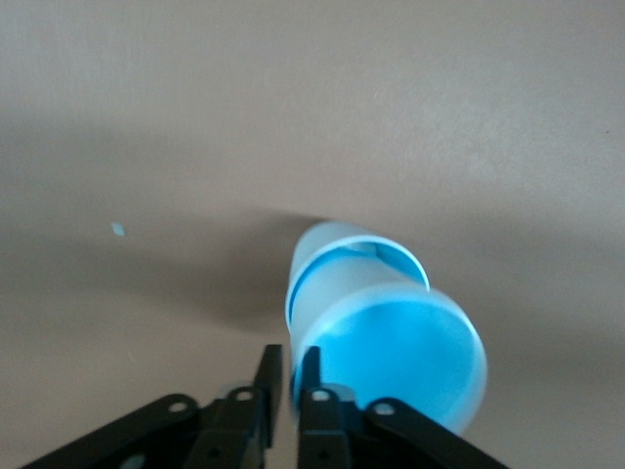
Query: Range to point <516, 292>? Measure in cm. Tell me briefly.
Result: Approximately 29 centimetres.
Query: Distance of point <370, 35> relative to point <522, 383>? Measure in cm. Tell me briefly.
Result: roughly 29 centimetres
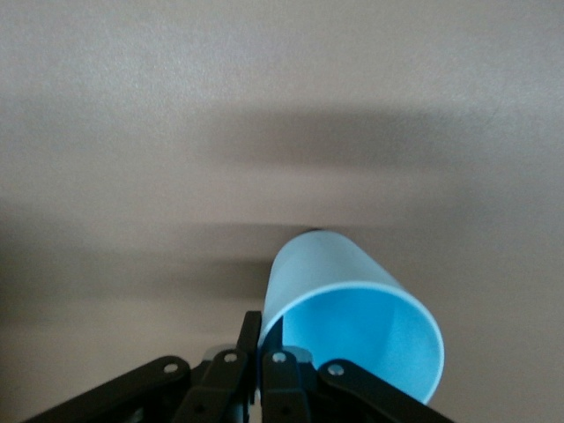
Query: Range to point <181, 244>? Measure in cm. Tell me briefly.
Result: Approximately 21 centimetres.
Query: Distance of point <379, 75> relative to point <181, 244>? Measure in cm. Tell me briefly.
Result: roughly 15 centimetres
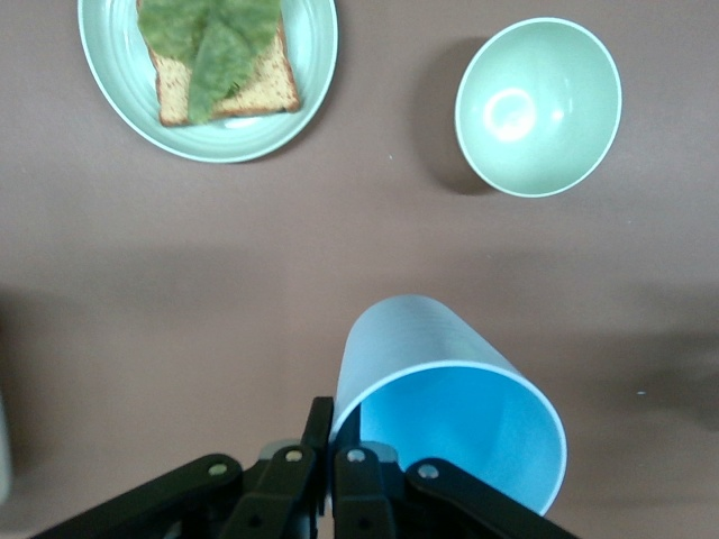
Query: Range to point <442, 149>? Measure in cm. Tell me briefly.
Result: Approximately 40 centimetres.
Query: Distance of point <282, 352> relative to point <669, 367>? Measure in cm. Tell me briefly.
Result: roughly 41 centimetres
